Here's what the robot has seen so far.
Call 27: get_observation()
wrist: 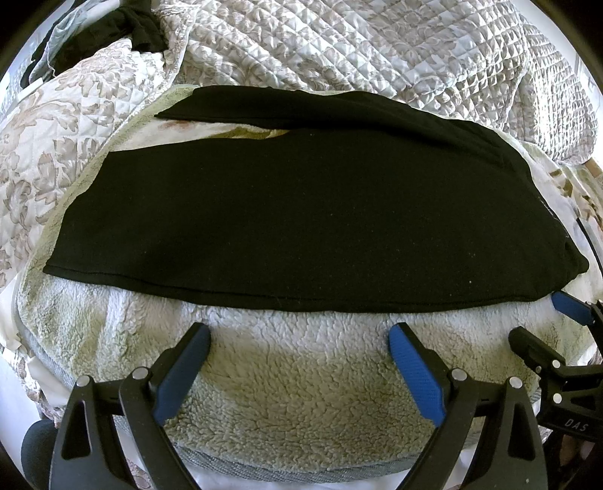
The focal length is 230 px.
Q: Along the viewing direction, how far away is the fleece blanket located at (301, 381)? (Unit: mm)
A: about 91 mm
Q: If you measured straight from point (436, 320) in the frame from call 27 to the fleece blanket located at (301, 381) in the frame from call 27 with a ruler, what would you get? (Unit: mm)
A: about 78 mm
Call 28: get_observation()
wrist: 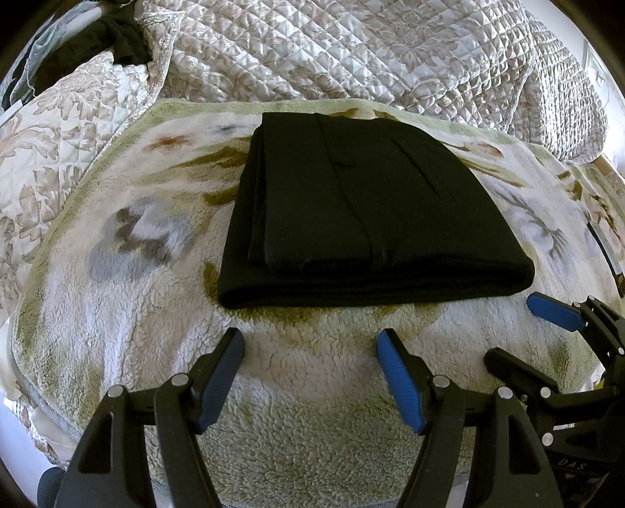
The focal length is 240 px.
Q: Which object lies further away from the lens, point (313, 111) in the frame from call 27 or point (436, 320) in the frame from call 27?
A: point (313, 111) in the frame from call 27
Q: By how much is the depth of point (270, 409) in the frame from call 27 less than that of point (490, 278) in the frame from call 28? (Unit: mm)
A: 37 mm
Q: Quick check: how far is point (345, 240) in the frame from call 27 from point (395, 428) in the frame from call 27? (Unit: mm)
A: about 103 mm
